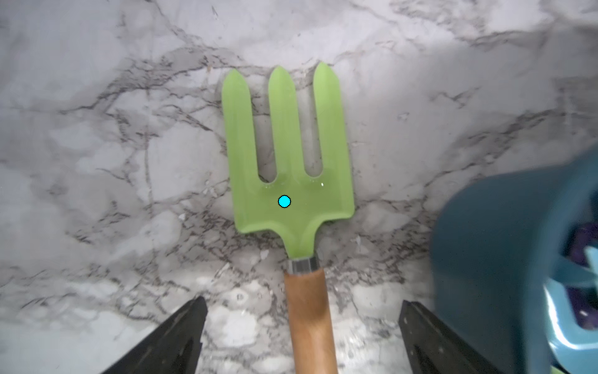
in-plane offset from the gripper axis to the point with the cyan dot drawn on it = 0.010 m to the left, then 0.028 m up.
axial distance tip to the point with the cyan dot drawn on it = 0.043 m.
